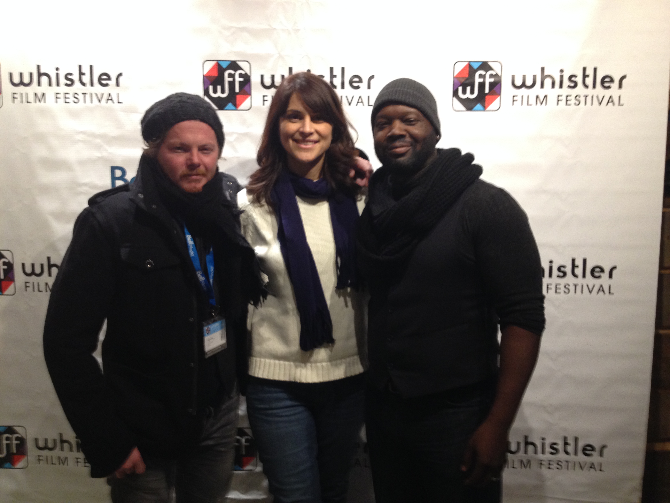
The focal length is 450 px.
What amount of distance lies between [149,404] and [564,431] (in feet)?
5.71

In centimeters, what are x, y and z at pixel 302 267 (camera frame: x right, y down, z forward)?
(-10, 5, 138)

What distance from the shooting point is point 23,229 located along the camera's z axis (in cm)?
199

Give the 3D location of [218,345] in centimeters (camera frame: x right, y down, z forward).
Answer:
(-36, 29, 138)

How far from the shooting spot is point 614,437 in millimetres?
1984

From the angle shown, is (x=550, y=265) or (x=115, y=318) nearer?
(x=115, y=318)

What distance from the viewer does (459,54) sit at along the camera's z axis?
1843 mm

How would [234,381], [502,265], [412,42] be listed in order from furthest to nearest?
[412,42], [234,381], [502,265]

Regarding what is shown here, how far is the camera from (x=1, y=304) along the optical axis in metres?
2.03

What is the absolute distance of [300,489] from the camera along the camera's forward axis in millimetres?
1427

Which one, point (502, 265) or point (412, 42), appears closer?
point (502, 265)

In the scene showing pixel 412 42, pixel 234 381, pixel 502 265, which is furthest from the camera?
pixel 412 42

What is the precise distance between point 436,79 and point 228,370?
139 cm

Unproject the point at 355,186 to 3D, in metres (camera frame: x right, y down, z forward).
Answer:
(0.07, -0.22, 1.54)

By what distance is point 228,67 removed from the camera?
74.2 inches

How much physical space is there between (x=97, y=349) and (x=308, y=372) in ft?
3.91

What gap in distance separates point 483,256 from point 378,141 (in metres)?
0.44

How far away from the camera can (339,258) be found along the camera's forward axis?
1446mm

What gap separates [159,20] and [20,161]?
861 mm

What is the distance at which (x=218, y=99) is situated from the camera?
1.91m

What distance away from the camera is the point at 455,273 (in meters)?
1.19

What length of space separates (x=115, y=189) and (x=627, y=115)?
77.1 inches

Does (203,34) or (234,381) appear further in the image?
(203,34)
